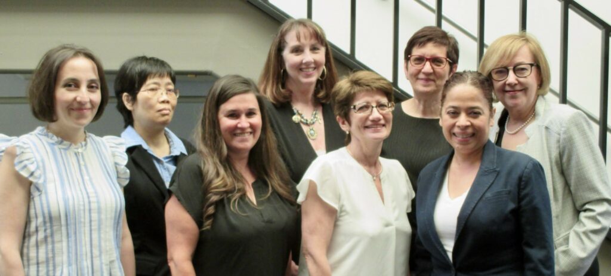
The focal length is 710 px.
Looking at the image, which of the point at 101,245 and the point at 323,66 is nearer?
the point at 101,245

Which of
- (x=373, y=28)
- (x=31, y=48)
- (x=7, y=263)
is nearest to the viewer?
(x=7, y=263)

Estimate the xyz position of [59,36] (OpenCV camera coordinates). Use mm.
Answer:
(-1316, -542, 3809)

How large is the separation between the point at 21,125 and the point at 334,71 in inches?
90.6

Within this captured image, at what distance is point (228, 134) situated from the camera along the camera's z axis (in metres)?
2.43

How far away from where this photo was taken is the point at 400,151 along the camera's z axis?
281cm

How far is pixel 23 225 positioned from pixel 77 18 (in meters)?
1.96

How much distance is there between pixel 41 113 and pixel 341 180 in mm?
999

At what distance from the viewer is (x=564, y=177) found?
253cm

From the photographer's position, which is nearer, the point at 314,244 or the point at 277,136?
the point at 314,244

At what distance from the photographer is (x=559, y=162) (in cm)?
252

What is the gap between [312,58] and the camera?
291 cm

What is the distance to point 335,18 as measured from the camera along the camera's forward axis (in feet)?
15.0

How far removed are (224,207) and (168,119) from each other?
595mm

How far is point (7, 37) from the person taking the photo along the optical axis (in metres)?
3.79

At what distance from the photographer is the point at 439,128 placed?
283 centimetres

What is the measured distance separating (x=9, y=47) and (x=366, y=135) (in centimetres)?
227

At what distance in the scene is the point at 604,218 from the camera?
249 cm

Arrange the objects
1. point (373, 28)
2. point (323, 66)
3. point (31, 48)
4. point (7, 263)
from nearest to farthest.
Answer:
point (7, 263) → point (323, 66) → point (31, 48) → point (373, 28)

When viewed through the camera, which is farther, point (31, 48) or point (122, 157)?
point (31, 48)

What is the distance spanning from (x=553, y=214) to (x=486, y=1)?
2682 millimetres

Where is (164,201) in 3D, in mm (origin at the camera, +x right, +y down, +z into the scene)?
(-511, 230, 2574)

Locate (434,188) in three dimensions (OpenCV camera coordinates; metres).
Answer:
(0.42, 0.17, 2.33)
